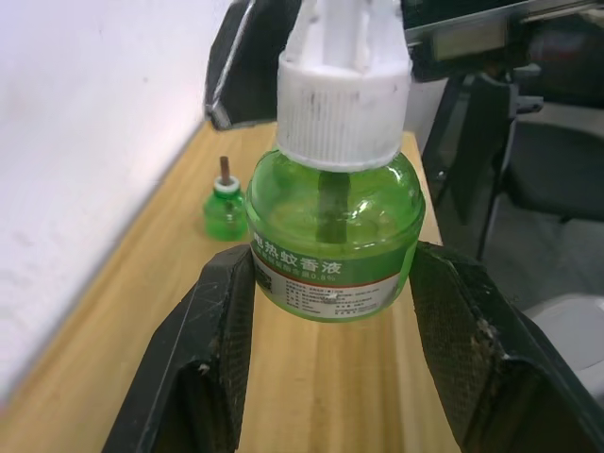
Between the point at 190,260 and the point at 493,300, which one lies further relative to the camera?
the point at 190,260

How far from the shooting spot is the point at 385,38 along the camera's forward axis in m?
0.058

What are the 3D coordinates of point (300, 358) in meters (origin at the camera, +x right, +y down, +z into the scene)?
(-0.001, 0.093, 0.258)

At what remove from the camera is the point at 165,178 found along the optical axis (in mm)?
383

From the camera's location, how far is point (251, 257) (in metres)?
0.088

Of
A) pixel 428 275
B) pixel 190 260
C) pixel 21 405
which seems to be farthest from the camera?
pixel 190 260

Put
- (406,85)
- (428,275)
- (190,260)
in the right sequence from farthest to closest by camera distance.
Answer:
(190,260)
(428,275)
(406,85)

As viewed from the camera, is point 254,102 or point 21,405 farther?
point 21,405

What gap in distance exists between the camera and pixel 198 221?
1.114ft

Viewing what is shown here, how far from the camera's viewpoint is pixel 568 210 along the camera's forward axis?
0.832m

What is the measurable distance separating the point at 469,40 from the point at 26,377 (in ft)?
0.948

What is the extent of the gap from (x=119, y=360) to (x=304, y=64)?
0.246 meters

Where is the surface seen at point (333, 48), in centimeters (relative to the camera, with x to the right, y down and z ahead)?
(0.5, -2.7, 5.8)

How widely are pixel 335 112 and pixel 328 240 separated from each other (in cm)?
2.4

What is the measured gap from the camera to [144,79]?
33.6 centimetres

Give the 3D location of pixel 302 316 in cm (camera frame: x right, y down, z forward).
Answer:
(0.0, 2.1, 8.6)

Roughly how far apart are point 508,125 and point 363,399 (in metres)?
0.760

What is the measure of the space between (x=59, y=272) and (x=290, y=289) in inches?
10.19

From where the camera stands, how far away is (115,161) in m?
0.311

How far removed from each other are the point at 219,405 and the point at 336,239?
0.117 feet

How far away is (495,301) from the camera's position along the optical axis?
0.066 meters

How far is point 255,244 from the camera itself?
3.29 inches

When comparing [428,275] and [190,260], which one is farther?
[190,260]
